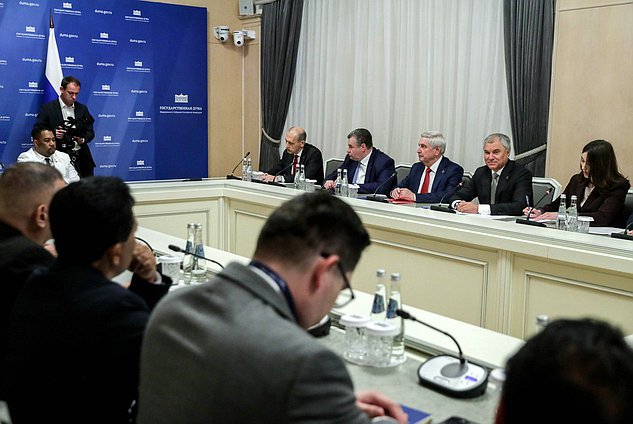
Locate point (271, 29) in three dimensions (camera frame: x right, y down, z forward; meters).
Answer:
(-0.54, -2.17, 8.12)

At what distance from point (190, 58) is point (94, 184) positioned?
6962 millimetres

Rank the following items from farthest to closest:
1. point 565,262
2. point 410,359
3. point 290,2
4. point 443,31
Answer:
point 290,2 > point 443,31 > point 565,262 > point 410,359

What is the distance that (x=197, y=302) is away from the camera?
1.08 m

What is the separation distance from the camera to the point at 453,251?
3.49 m

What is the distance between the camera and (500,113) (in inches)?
239

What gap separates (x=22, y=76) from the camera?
7027 millimetres

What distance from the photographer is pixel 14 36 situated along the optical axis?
695 cm

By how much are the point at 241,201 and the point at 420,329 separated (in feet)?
10.1

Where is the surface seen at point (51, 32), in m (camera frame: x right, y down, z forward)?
(-2.73, -1.85, 7.02)

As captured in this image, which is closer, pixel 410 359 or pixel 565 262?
pixel 410 359

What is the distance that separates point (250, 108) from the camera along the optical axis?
345 inches

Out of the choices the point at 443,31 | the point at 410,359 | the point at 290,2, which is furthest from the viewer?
the point at 290,2

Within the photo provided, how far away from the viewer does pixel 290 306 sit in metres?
1.12

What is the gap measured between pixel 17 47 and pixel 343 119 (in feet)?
11.3

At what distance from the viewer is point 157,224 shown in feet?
15.5

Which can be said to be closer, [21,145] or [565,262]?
[565,262]

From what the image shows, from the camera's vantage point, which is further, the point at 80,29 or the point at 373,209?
the point at 80,29

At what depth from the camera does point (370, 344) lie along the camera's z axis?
175 cm

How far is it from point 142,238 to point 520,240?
1790 mm

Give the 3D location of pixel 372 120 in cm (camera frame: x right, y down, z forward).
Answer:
(59, -96, 717)

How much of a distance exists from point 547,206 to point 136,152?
4924 millimetres

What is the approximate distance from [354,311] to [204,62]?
6.74 meters
